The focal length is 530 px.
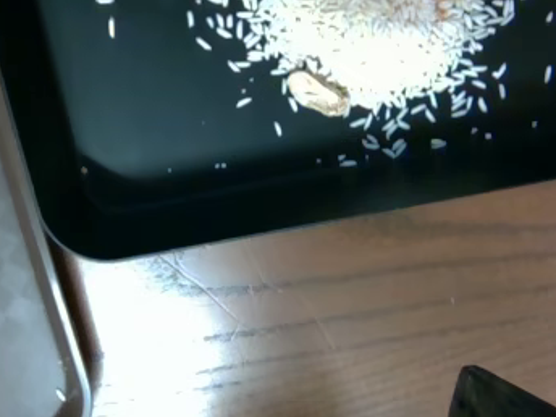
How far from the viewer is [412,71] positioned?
0.231 meters

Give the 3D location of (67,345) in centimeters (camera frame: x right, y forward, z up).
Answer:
(-10.1, 23.7, -6.6)

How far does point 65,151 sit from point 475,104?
0.175 m

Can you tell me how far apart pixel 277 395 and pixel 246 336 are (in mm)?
37

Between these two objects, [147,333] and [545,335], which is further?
[545,335]

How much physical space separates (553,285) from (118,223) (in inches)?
8.15

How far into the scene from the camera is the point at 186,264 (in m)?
0.242

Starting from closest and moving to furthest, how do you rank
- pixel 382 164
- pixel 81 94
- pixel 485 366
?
pixel 81 94 → pixel 382 164 → pixel 485 366

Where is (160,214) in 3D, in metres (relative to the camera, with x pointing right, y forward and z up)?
(-0.051, 0.225, -0.003)

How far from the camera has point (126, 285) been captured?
24.0 centimetres

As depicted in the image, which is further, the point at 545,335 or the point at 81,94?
the point at 545,335

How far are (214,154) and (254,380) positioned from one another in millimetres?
117

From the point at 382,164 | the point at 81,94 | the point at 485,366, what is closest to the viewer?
the point at 81,94

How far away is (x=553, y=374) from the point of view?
0.288 m

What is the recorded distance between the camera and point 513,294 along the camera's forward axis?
27.3cm

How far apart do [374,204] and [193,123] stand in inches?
3.20

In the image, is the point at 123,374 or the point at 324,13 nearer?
the point at 324,13

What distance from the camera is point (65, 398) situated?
0.248m

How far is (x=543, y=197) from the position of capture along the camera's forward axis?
0.262 meters

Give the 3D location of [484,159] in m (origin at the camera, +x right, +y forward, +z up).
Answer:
(0.085, 0.241, 0.021)

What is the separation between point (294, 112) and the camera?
8.99 inches

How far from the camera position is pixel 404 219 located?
25.3 centimetres

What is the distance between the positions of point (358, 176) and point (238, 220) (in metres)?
0.056
